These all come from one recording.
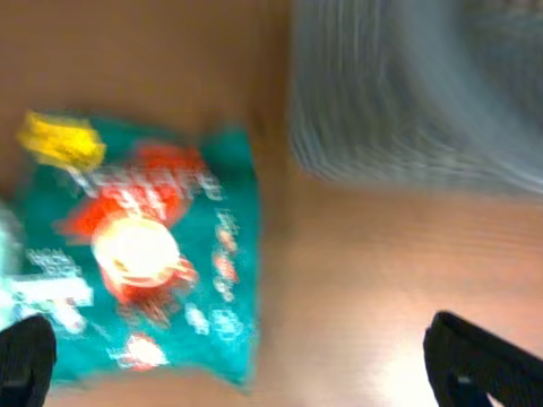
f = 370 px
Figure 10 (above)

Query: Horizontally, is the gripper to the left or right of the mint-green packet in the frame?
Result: Right
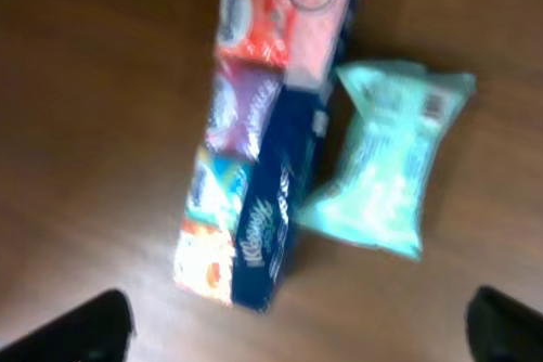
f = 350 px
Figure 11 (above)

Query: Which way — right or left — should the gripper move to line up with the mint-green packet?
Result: Right
